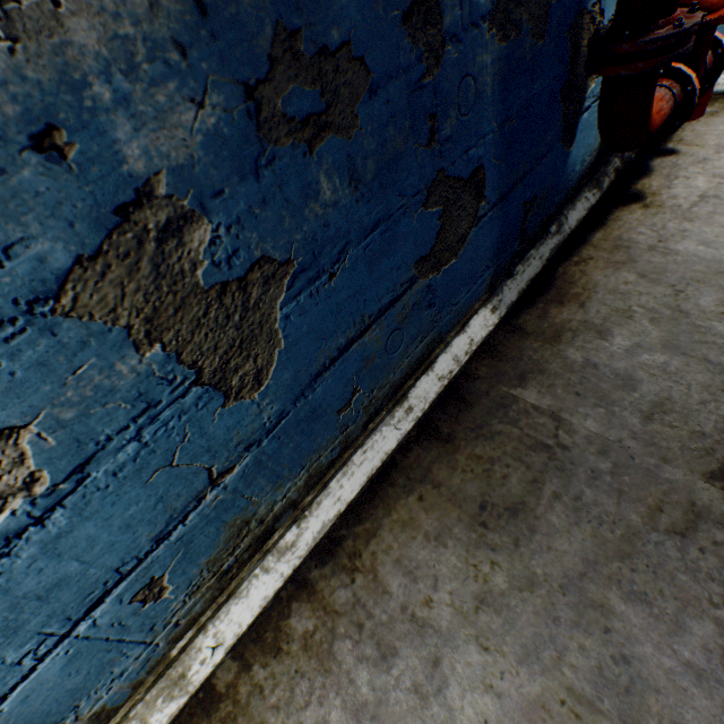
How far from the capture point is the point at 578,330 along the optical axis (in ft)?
5.95

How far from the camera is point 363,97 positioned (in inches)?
36.4

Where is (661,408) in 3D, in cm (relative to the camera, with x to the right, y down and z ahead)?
(122, 19, 147)

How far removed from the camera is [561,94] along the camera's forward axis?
1660 millimetres

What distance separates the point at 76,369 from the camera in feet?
2.31

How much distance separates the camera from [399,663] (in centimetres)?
119

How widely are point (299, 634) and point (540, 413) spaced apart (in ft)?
4.26

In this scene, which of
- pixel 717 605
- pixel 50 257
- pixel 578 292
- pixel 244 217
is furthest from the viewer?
pixel 578 292

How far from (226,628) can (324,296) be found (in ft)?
4.08

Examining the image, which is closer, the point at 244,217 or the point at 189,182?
the point at 189,182

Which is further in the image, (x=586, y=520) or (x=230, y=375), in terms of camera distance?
(x=586, y=520)

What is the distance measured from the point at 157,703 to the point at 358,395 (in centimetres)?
123

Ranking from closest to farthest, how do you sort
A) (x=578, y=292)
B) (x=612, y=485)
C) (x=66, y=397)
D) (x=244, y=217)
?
(x=66, y=397), (x=244, y=217), (x=612, y=485), (x=578, y=292)

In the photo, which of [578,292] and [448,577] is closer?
[448,577]

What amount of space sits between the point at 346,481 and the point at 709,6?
2.92 m

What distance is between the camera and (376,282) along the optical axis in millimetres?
1244

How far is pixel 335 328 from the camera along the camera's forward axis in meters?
1.19

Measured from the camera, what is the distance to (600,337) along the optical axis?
5.77 feet

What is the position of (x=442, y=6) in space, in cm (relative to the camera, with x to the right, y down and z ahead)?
(22, -97, 99)

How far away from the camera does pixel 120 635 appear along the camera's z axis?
3.43 ft

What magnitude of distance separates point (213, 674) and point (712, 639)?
5.24ft

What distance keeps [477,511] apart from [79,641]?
1.29m

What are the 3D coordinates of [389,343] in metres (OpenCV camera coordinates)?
(0.11, -0.07, 1.45)
